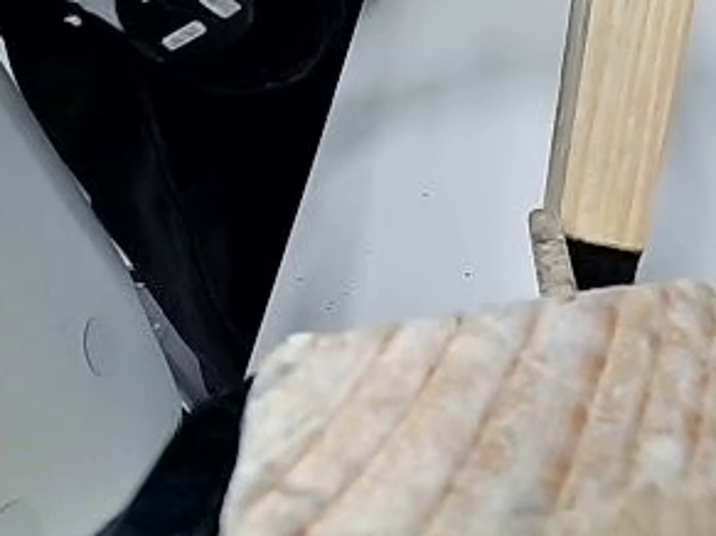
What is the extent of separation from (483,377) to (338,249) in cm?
39.1

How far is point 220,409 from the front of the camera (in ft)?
0.253

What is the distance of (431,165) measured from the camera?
0.496 meters

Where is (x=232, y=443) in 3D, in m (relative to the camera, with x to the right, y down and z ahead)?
(-0.011, 0.016, 0.072)

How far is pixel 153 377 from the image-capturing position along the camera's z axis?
1.014 ft

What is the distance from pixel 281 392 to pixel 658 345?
0.037 meters

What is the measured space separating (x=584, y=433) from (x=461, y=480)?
0.012 meters

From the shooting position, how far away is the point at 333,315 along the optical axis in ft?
1.372

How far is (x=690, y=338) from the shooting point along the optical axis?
6.9 cm

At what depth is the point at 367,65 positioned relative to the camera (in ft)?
2.015

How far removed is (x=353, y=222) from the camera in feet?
1.555

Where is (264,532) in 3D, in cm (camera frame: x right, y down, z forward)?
(-0.7, 2.1, 6.2)

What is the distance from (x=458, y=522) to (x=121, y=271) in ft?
0.868

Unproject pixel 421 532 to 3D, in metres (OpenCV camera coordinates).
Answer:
(0.005, 0.021, 0.059)

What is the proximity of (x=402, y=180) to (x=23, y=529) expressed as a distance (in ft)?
1.029

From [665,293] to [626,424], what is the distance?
0.71 inches

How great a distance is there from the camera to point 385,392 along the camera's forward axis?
0.231 ft

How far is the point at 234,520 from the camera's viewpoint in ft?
0.209
